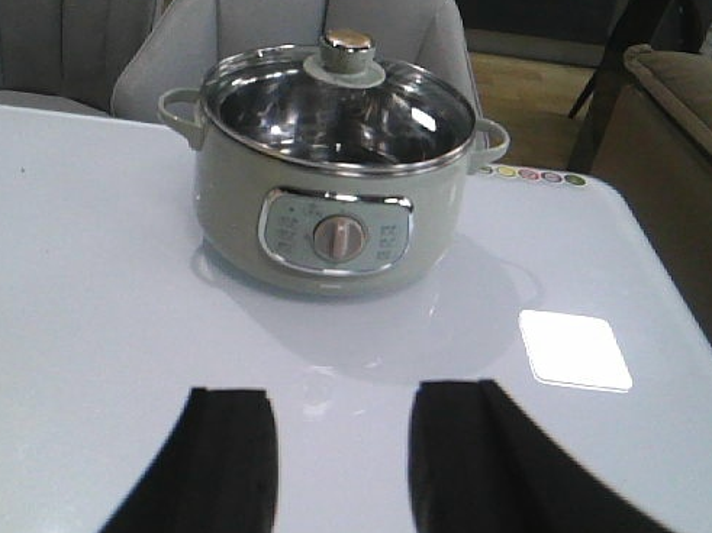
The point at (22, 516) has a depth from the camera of 0.426m.
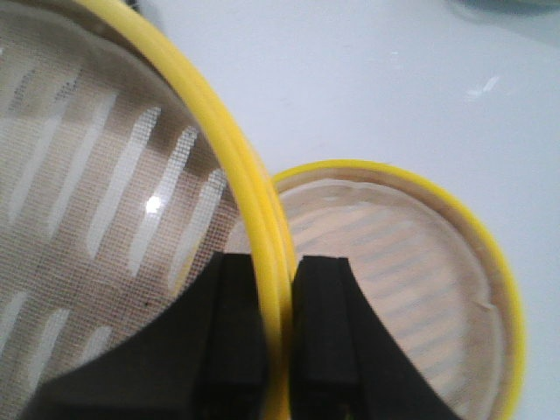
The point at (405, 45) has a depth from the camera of 0.426m.
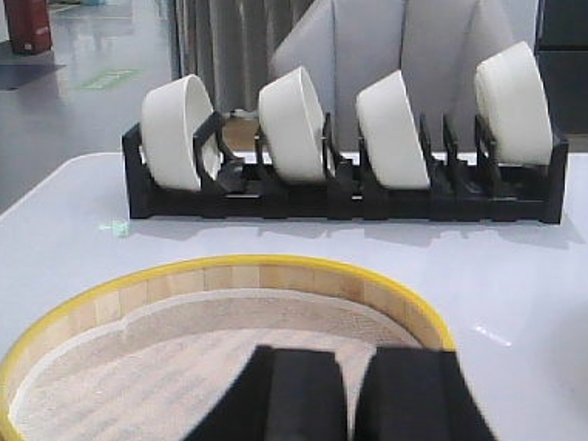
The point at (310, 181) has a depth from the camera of 0.714m.
